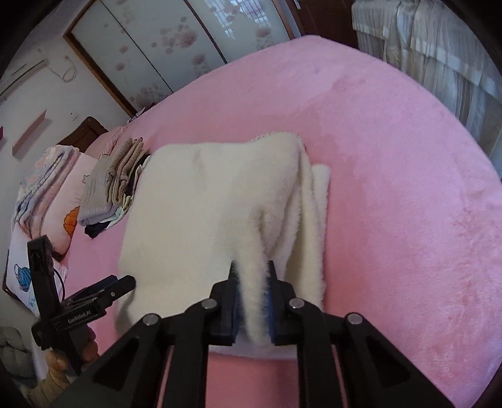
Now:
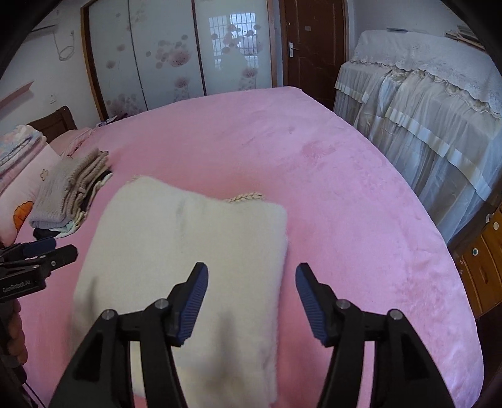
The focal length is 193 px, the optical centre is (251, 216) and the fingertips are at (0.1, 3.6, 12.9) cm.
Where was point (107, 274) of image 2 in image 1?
[146, 238]
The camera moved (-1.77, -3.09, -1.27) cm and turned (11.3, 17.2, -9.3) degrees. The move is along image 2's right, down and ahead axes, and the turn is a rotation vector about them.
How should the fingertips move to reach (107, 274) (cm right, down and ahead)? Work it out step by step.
Match in image 1: (146, 238)
Lens distortion: too large to triangulate
Estimated depth ≈ 18.3 cm
Right of the camera ≈ -18.0 cm
Down from the camera ≈ 7.3 cm
Offset = (right, down, depth) - fingertips = (-18.0, 7.3, 18.3) - (0.1, 3.6, 12.9) = (-18.1, 3.7, 5.4) cm
If I closed now, would that point be between the fingertips? no
